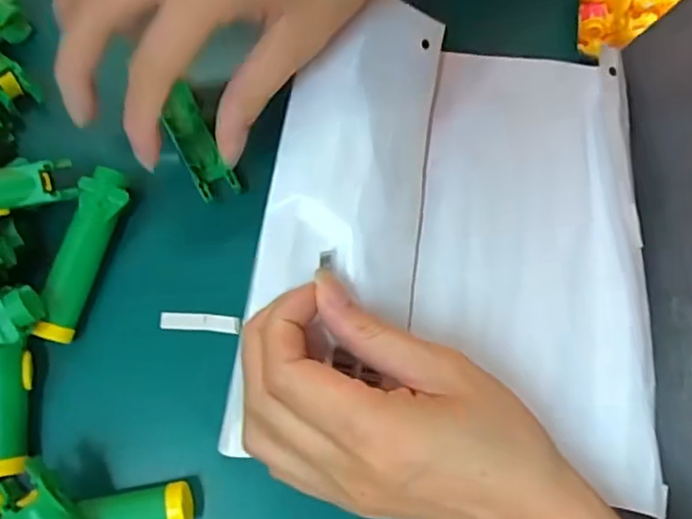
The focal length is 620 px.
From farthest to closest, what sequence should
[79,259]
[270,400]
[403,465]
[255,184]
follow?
[255,184] → [79,259] → [270,400] → [403,465]

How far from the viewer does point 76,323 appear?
0.898 feet

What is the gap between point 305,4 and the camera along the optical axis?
23.4 cm

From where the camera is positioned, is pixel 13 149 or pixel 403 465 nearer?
pixel 403 465

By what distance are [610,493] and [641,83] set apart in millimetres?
194

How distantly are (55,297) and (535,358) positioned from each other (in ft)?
0.715

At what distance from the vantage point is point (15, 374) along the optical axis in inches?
10.51

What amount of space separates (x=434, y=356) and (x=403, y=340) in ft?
0.043

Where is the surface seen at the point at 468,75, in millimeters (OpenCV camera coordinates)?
(64, -97, 328)

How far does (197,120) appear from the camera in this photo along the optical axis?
0.993 feet

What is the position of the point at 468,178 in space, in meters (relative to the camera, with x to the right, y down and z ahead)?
(0.064, -0.042, 0.327)

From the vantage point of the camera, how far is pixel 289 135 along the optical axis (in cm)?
27.1

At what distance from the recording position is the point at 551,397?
0.933 feet

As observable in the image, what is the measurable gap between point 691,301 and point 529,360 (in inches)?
3.07

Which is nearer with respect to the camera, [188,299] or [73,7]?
[73,7]

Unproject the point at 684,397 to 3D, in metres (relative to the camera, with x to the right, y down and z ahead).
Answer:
(0.150, 0.061, 0.284)

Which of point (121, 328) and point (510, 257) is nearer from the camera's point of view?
point (121, 328)

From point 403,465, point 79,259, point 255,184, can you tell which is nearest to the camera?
point 403,465

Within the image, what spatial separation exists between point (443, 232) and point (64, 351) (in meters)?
0.190

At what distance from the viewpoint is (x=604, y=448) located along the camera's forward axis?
0.915ft

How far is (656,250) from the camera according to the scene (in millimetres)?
313

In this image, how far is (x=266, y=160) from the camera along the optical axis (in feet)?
0.988

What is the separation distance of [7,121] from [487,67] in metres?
0.247
